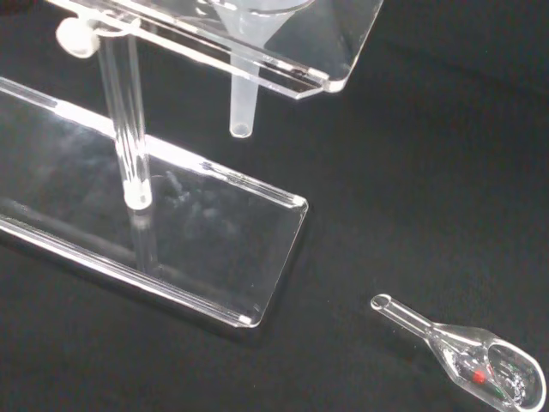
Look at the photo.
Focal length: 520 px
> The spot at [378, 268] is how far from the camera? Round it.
34 cm
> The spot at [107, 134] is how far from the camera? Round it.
36 cm
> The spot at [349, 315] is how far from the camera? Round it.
32 cm
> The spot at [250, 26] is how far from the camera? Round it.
15 cm
